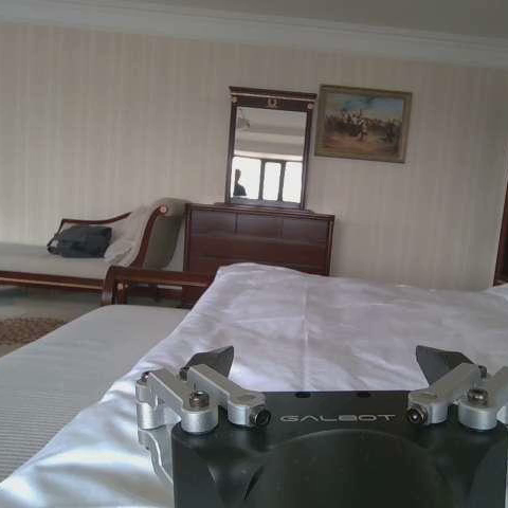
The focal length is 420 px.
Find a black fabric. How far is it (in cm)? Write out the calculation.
Location: (78, 240)
Opposite edges: (50, 241), (109, 241)
Size in pixels = 109 - 50 = 59 px
Actual size ~ 48.0 cm
Depth = focal length * actual size / size in pixels = 420 * 48.0 / 59 = 341.7 cm
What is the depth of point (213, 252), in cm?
326.4
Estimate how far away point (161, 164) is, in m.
3.652
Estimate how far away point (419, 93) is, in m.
3.638
